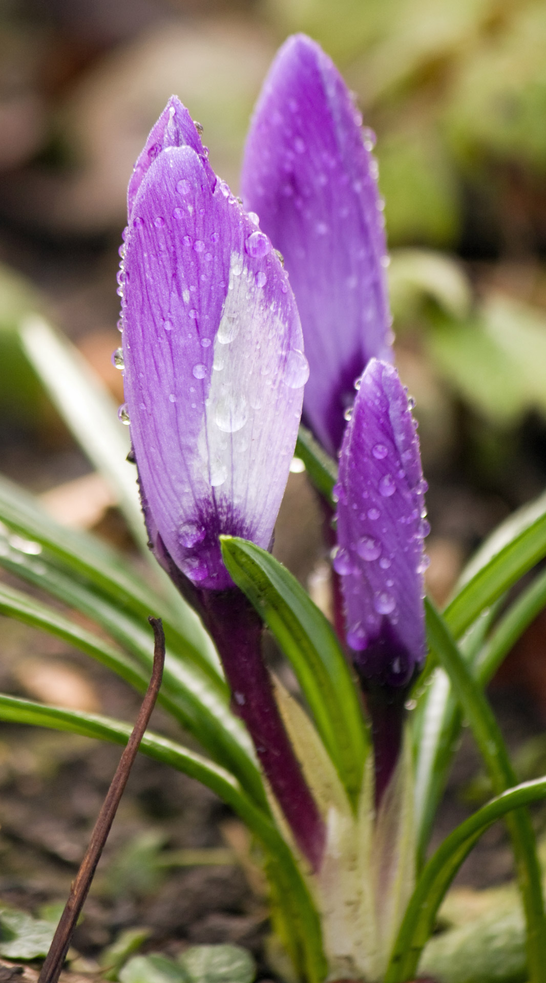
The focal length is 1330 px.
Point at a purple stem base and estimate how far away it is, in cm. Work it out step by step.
Position in the image: (261, 713)
Edge pixels: (216, 592), (317, 869)
Size in pixels = √((317 − 216)² + (869 − 592)²) = 295 px
True size ≈ 3.2 cm
Depth = focal length × true size ÷ size in pixels = 1330 × 3.2 ÷ 295 = 14.4 cm
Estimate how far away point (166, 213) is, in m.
0.12
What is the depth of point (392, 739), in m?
0.14
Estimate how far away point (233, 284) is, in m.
0.12
